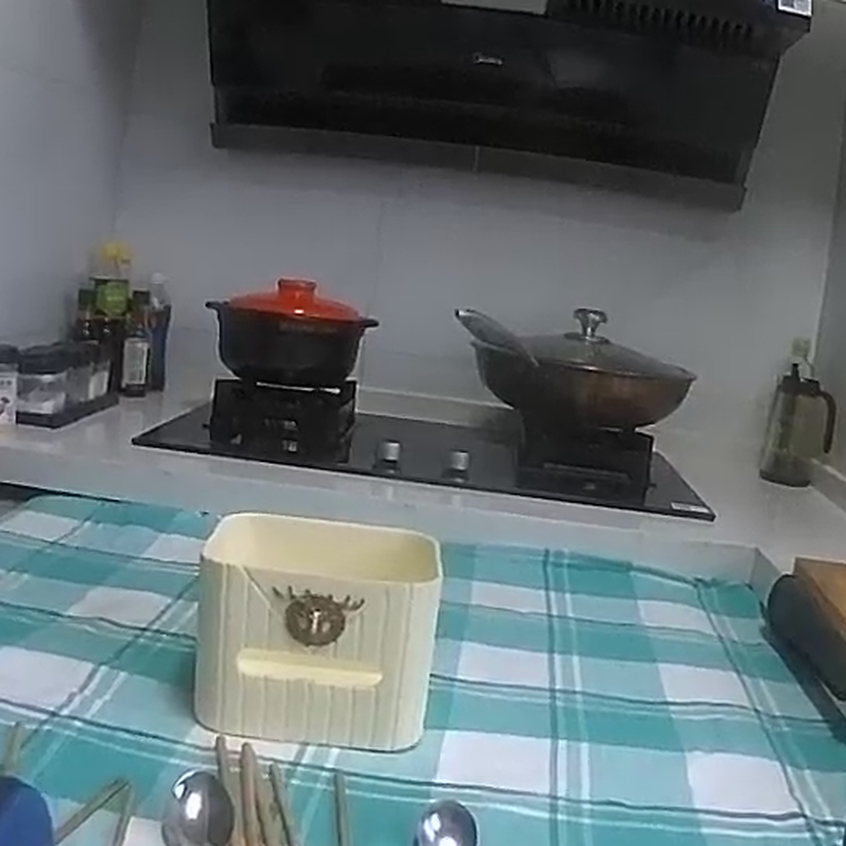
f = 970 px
Could you tell me the width of the cream utensil holder at x=317, y=618? Measure in mm. A rough figure will do. 152
Is the cream utensil holder at x=317, y=618 farther from the camera than the larger metal spoon at x=447, y=837, or is it the other way around? cream utensil holder
